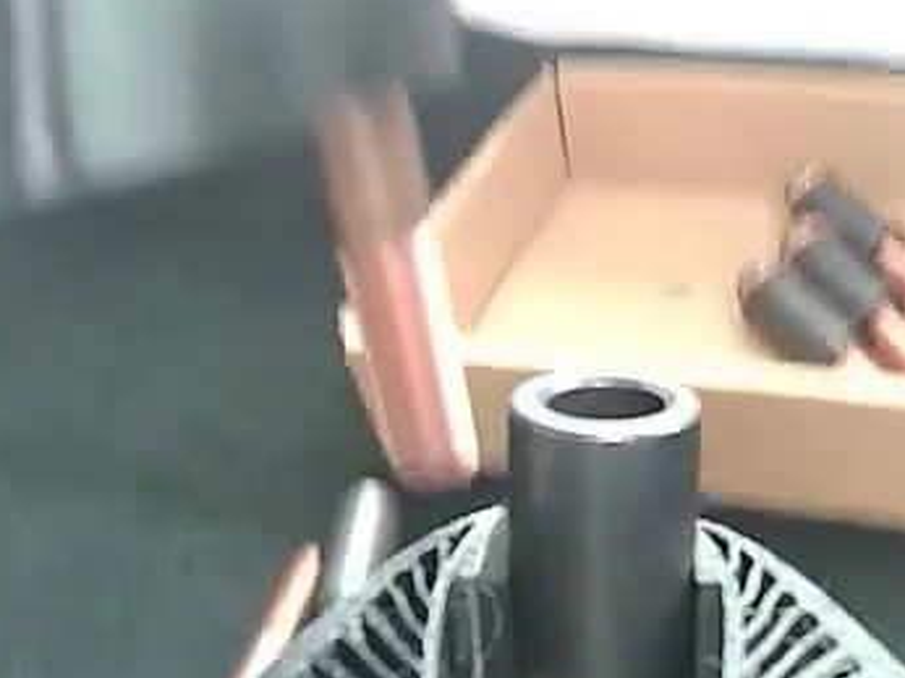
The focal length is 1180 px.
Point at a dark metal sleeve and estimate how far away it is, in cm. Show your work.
Position in the image: (605, 451)
Opposite edges: (511, 571), (691, 571)
Size in pixels = 691 - 511 = 180 px
Actual size ≈ 1.8 cm
Depth = focal length × actual size / size in pixels = 1180 × 1.8 / 180 = 11.8 cm
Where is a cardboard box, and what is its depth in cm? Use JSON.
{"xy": [600, 223], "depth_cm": 39.7}
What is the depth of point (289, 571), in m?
0.290
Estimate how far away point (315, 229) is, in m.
0.418
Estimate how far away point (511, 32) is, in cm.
53.8
